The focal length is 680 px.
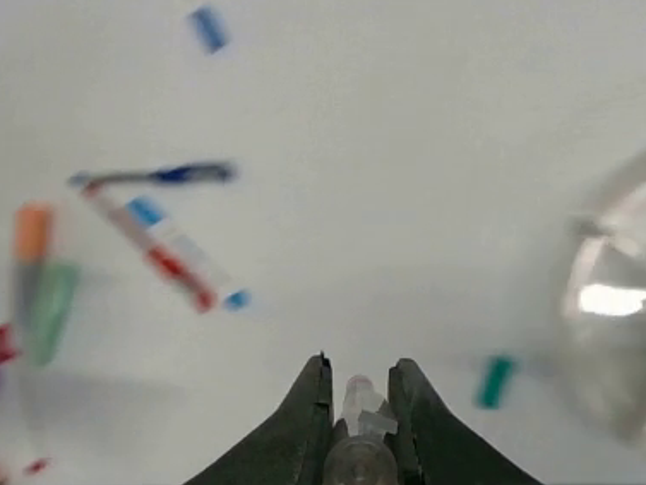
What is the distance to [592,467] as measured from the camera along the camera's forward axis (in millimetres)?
354

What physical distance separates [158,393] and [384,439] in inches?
16.33

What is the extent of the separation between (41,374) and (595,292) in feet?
1.41

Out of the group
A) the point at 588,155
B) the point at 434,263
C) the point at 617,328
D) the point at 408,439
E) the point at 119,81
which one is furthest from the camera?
the point at 119,81

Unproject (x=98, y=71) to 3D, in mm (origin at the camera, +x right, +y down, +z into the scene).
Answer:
(-176, -134, 550)

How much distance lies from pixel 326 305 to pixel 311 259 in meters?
0.03

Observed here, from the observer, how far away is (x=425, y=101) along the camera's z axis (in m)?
0.42

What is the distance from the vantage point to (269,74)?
474mm

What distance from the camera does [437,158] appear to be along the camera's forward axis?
0.41 m

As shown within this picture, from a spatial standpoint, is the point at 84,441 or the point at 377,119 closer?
the point at 377,119

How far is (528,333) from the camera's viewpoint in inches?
14.84

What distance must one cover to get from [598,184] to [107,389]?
0.38 m

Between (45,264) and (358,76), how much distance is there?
300 millimetres

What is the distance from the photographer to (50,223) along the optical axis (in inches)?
22.08

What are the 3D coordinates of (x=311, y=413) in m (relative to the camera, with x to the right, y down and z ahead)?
(-0.002, 0.027, 0.107)

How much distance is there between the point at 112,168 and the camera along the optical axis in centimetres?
53.5

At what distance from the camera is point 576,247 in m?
0.37

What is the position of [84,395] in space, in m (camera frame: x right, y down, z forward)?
(-0.183, 0.118, 0.530)

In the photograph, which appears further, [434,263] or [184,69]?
[184,69]

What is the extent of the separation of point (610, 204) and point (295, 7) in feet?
0.82

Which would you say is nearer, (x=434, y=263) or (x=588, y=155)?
(x=588, y=155)

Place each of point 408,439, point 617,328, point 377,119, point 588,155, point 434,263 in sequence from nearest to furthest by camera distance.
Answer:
point 408,439, point 617,328, point 588,155, point 434,263, point 377,119

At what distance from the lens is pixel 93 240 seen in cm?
53.8
